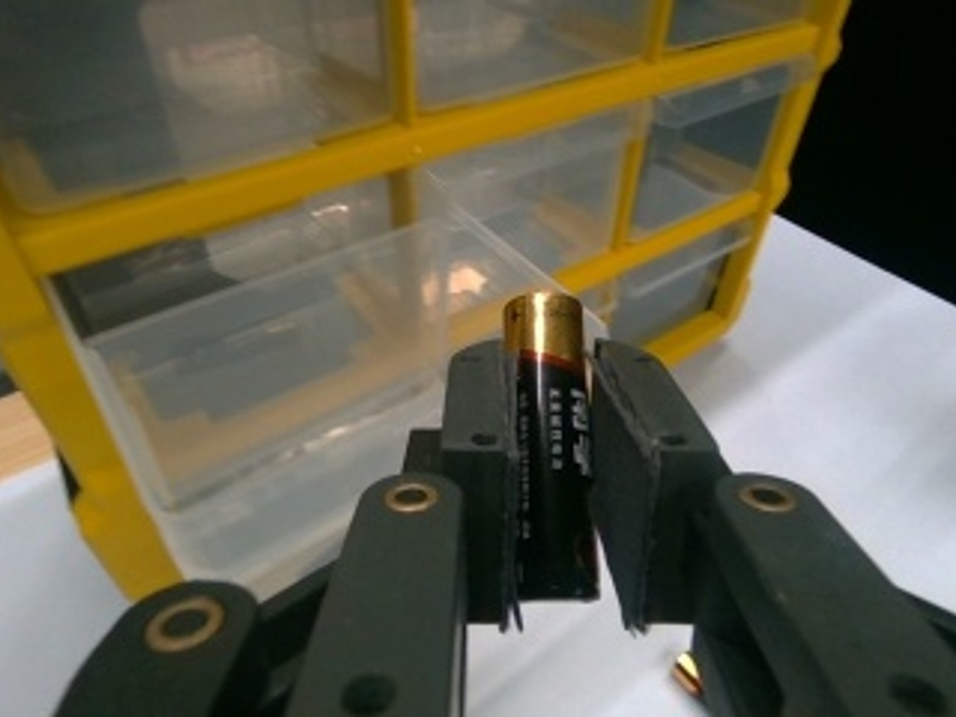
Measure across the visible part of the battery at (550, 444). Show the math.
Physical size ≈ 4.3 cm
Edges: (544, 293), (557, 598)
Apparent size = √((557 − 544)² + (598 − 293)²) = 305 px
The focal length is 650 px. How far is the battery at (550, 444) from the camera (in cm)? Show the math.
Depth = focal length × physical size ÷ apparent size = 650 × 4.3 ÷ 305 = 9.2 cm
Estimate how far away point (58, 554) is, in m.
0.333
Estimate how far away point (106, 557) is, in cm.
23.0
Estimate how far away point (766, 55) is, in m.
0.310
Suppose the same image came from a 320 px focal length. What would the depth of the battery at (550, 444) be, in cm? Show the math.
Depth = focal length × physical size ÷ apparent size = 320 × 4.3 ÷ 305 = 4.5 cm
